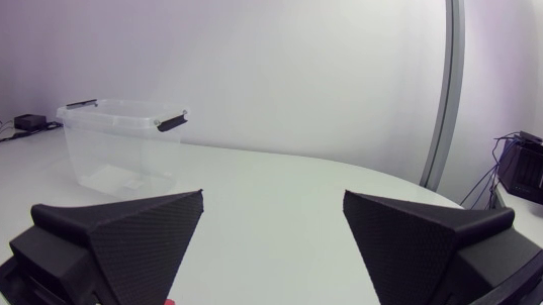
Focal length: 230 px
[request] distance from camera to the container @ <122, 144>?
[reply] roughly 34.4 cm
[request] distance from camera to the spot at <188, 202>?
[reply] roughly 8.9 cm
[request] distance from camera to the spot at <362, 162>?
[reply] roughly 84.5 cm
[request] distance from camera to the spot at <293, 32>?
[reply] roughly 69.1 cm
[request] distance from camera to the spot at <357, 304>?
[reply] roughly 23.8 cm
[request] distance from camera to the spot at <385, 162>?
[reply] roughly 84.7 cm
